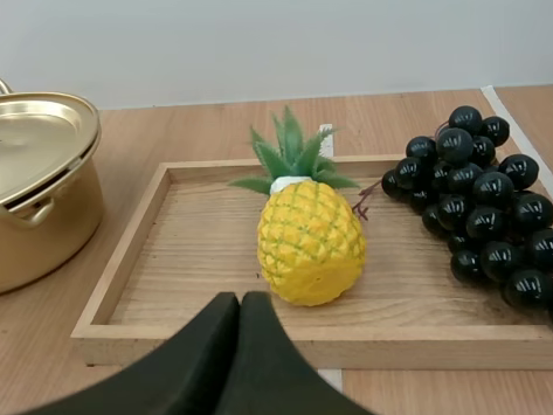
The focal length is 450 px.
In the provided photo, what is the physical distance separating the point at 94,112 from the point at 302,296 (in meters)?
0.20

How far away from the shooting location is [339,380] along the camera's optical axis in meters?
0.23

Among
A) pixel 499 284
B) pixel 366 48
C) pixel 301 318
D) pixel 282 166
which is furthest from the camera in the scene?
pixel 366 48

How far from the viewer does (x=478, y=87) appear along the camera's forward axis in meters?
0.45

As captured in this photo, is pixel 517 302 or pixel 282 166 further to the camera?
pixel 282 166

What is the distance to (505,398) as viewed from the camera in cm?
21.1

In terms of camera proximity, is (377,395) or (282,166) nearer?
(377,395)

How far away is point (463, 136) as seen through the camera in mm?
261

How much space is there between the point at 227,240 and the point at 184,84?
23.8 cm

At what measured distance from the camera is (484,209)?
235 mm

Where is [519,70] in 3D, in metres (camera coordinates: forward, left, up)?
(0.437, -0.244, 0.137)

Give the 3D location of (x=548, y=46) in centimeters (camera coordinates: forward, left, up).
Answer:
(41.8, -26.3, 15.6)

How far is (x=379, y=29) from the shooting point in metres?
0.42

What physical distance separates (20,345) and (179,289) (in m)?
0.10

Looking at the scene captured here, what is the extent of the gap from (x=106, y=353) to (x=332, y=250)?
0.435 feet

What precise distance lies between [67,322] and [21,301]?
4.2 cm

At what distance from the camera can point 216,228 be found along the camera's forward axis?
0.32 meters

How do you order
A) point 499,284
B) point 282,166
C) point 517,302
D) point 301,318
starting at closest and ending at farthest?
point 517,302, point 499,284, point 301,318, point 282,166

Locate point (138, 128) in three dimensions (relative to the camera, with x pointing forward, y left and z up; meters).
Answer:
(0.464, 0.140, 0.081)

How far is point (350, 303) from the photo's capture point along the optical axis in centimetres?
25.4

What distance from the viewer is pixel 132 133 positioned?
454mm

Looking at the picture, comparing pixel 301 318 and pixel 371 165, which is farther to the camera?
pixel 371 165

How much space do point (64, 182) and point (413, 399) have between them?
0.23 metres
